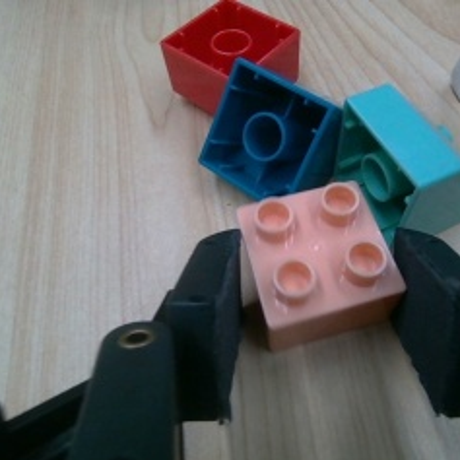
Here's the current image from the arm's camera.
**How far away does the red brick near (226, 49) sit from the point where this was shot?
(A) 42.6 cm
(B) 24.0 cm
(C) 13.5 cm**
(C)

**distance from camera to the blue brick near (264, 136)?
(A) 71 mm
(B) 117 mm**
(B)

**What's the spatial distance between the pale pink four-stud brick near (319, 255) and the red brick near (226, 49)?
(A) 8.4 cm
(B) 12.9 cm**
(A)

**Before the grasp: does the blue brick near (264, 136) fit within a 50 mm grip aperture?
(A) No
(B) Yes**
(B)

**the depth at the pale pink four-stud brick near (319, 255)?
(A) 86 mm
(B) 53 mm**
(A)

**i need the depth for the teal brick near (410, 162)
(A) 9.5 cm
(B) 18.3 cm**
(A)

